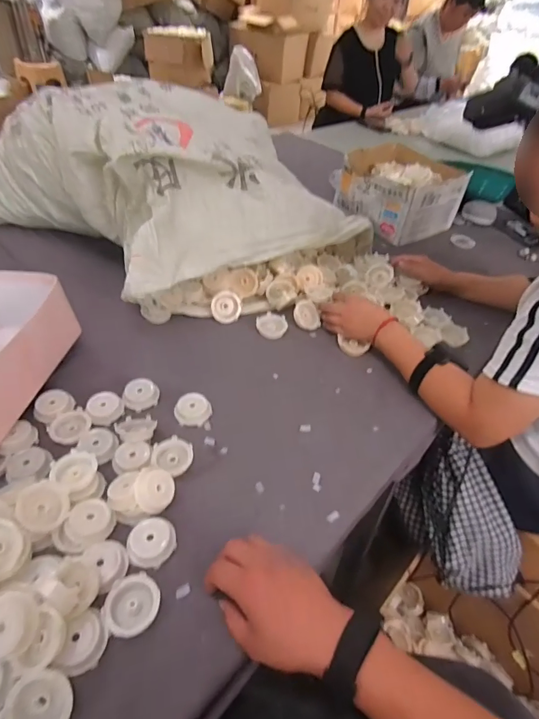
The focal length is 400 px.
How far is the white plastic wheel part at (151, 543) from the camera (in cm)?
46.0
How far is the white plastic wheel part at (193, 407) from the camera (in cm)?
60.0
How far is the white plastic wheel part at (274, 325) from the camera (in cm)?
75.8
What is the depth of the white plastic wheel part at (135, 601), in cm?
41.5
